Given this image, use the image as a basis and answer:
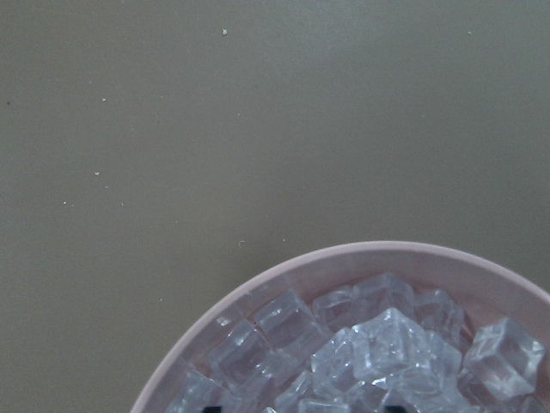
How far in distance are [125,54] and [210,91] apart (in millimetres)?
61

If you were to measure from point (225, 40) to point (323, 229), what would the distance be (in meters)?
0.145

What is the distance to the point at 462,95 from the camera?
0.278m

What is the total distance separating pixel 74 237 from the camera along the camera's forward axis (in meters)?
0.235

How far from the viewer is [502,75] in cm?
28.4

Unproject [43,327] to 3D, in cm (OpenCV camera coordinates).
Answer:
(-13.0, 6.6, 22.3)

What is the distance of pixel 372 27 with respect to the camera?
0.933 ft

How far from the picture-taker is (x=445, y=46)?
286 mm

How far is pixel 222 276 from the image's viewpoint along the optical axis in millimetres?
237

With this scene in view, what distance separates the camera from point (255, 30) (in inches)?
10.89

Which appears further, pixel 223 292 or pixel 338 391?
pixel 223 292

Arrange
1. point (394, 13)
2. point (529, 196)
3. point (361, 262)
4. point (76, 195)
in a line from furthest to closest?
point (394, 13) → point (529, 196) → point (76, 195) → point (361, 262)

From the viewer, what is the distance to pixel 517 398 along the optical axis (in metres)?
0.167

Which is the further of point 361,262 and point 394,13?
point 394,13

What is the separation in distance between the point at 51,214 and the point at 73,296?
5.1 cm

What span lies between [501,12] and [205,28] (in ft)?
0.718

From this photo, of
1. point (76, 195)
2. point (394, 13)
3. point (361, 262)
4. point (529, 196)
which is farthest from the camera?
point (394, 13)

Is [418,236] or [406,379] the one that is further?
[418,236]

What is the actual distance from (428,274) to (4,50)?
11.35 inches

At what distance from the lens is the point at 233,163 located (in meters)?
0.253

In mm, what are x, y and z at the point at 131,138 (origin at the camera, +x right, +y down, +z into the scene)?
(-90, -45, 252)

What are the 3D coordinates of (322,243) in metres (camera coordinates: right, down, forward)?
(0.029, 0.021, 0.247)
